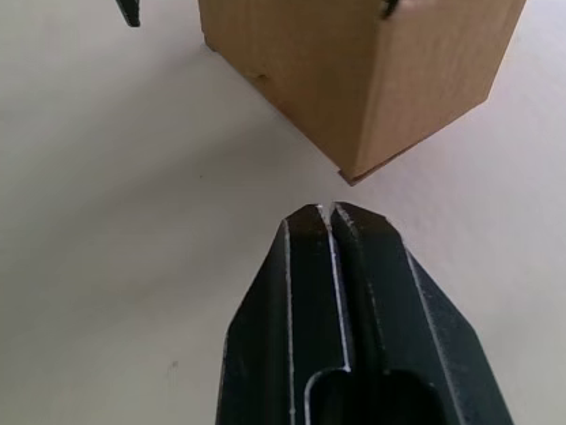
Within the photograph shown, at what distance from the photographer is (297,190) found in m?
0.191

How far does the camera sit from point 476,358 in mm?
63

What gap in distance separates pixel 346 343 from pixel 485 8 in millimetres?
131

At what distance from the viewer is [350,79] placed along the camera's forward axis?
15.9 cm

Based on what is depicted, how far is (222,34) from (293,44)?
0.154ft

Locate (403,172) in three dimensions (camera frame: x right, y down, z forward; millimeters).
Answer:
(44, -15, 198)

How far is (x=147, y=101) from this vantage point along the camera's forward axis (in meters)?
0.205

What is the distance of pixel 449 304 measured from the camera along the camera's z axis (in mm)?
69

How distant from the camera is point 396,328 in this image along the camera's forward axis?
0.210 feet

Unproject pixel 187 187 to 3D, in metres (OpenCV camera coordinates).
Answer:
(-0.034, -0.009, 0.190)

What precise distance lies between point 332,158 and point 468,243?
55 millimetres

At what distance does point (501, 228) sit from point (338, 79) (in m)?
0.079

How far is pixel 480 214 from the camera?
19.1 centimetres

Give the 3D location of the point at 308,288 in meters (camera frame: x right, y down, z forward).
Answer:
(0.003, 0.010, 0.070)

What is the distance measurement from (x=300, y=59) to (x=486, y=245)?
3.52 inches

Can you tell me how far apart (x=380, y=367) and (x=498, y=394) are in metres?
0.013

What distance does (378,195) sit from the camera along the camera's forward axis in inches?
7.60

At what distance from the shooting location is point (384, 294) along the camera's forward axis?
0.222 feet
